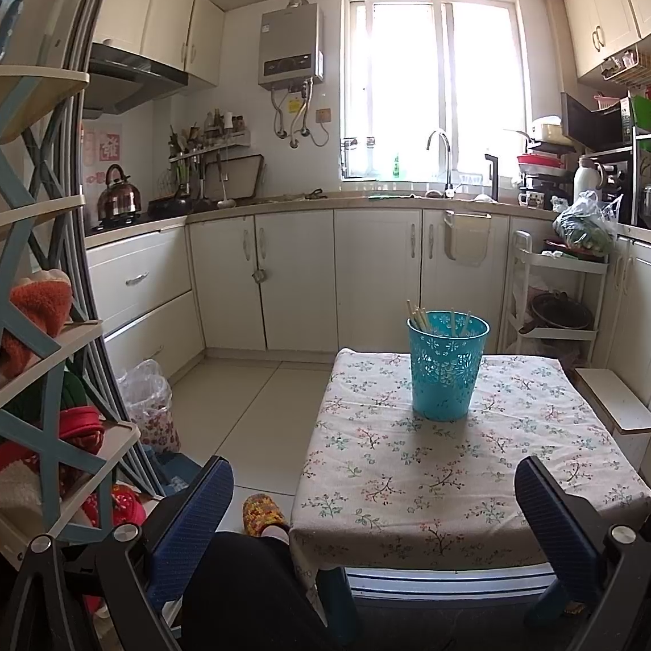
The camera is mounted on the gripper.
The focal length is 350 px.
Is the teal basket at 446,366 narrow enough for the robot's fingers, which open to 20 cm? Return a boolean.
True
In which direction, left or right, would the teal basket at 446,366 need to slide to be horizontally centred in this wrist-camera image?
Left
